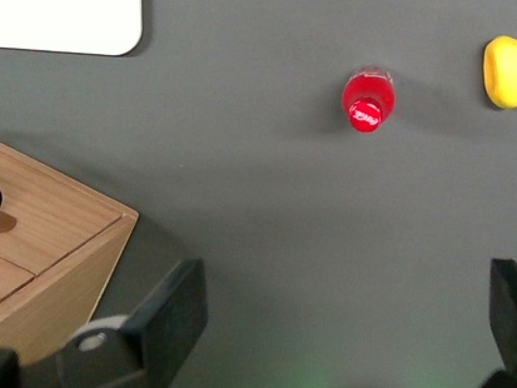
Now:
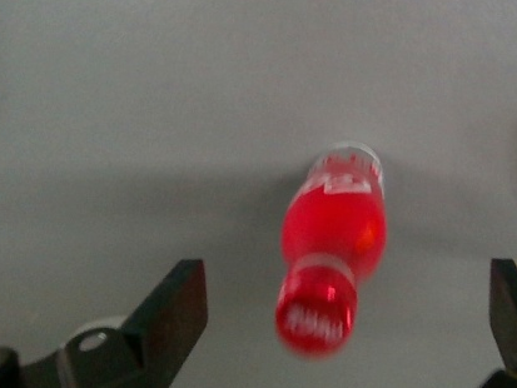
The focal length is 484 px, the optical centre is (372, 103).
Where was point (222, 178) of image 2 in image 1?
[296, 82]
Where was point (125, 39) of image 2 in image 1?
out of view
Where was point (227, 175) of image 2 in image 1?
[299, 81]
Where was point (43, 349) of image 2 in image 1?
[188, 183]
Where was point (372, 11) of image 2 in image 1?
out of view
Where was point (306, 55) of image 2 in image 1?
[348, 10]
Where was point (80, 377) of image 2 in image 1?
on the gripper
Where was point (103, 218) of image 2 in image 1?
[225, 105]
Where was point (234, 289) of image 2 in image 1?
[302, 149]
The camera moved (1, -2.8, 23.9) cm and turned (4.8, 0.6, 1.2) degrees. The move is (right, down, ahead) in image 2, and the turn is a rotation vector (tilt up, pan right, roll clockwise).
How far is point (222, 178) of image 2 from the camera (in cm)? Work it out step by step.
In image 1: (296, 82)
Lens distortion: small
With the camera's turn undone = (296, 82) rotated by (-4.8, -0.6, -1.2) degrees = (291, 124)
Disparity in x = 291 - 222 = 69 px
Pixels from centre = 291 - 372 = -81 px
Depth = (focal length · move right - pixels from centre · move ahead) / disparity = (484 · 1 - (-81) · 23.9) / 69 = (484 - (-1935.9)) / 69 = 2419.9 / 69 = 35.1 cm
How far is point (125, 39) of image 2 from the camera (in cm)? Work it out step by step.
In image 1: out of view, so can't triangulate
Estimated depth ≈ 33.7 cm
